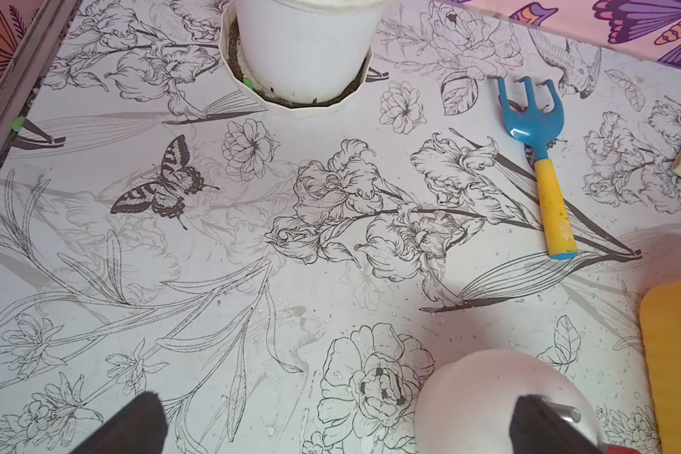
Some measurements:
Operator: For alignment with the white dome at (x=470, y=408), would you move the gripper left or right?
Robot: Right
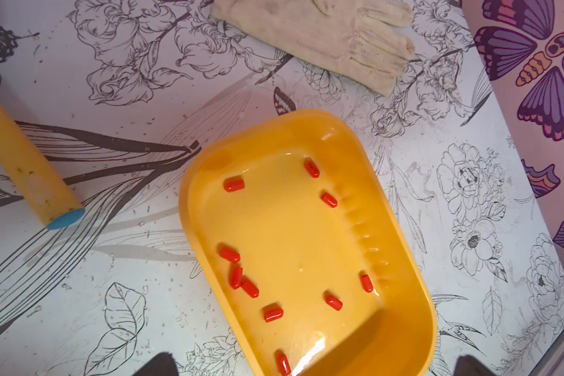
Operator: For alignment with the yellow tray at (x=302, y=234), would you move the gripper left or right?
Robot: Left
